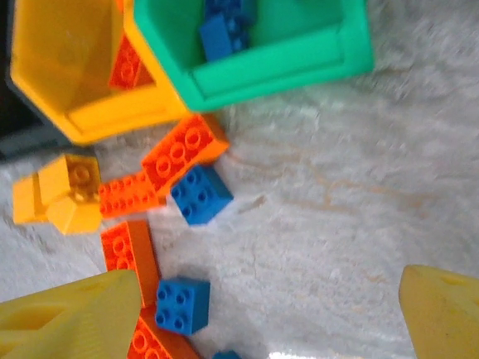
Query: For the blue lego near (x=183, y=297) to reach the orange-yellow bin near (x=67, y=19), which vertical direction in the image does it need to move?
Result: up
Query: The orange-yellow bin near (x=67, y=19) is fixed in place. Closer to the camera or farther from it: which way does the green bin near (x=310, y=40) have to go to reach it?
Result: farther
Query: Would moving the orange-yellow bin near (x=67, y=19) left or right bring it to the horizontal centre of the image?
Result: right
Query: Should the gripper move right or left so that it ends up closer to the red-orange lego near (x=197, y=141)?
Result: left
